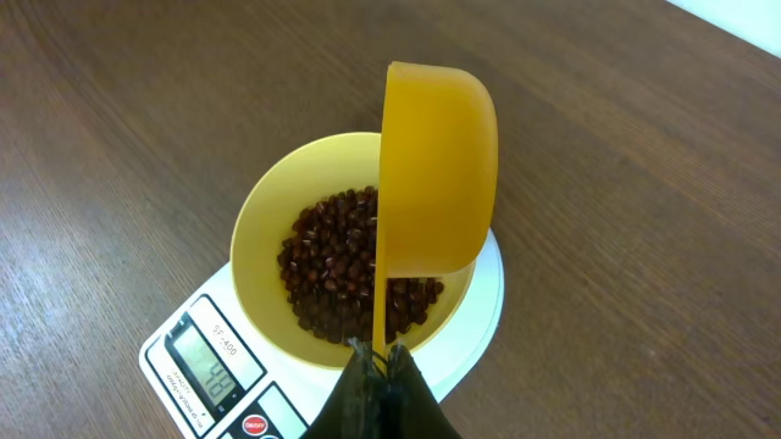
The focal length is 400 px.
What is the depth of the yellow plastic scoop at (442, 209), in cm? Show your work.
True size ≈ 2.9 cm
Opposite edges: (379, 207), (491, 212)
Apparent size = sqrt((491 - 379)^2 + (212 - 207)^2) = 112 px
Depth = focal length * true size / apparent size = 400 * 2.9 / 112 = 10.4 cm
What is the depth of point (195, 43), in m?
0.372
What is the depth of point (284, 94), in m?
0.338
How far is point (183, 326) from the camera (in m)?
0.251
